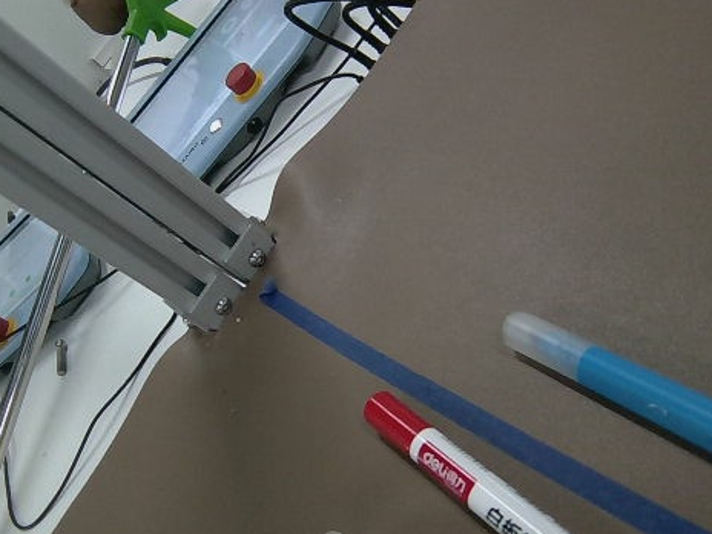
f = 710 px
<question>please estimate depth for the point at (376, 381)
Round it. Tell me briefly.</question>
<answer>About 32 centimetres from the camera.</answer>
<question>What's the depth to the point at (221, 82)? Round it. Answer in a sentence.</question>
<answer>I'd estimate 75 centimetres.</answer>
<question>I need to know which is nearer the camera, the point at (490, 425) or the point at (189, 276). Answer in a sentence.</question>
<answer>The point at (490, 425) is in front.</answer>
<question>distance camera the point at (654, 204)
Round it. Tell me briefly.</question>
<answer>Close to 28 centimetres.</answer>
<question>What's the depth to the point at (497, 513)? Round it. Answer in a sentence.</question>
<answer>I'd say 24 centimetres.</answer>
<question>what is distance of the point at (689, 502) to the camera
Round it. Tell me briefly.</question>
<answer>Roughly 22 centimetres.</answer>
<question>Not the pixel distance, the real one: how far is the point at (376, 381) from the point at (689, 502)? Round it. Tell me briefly.</question>
<answer>14 centimetres</answer>
<question>The point at (490, 425) is how far from the point at (221, 82)? Round it. Tell me briefly.</question>
<answer>Straight line: 57 centimetres.</answer>
